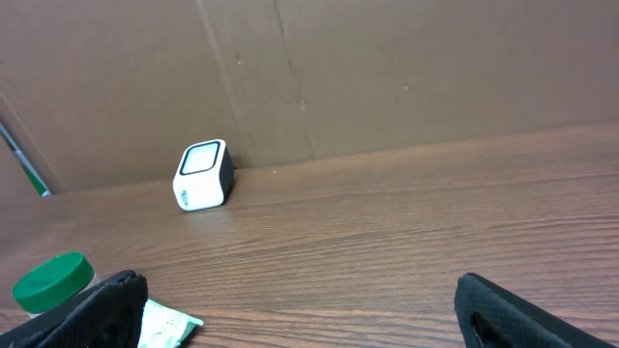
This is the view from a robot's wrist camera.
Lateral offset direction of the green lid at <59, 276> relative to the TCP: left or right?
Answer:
My answer: left.
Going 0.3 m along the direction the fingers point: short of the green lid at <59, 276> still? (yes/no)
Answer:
No.
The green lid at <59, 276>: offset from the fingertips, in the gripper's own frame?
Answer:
Move the gripper 0.258 m left, 0.162 m down and 0.175 m forward.
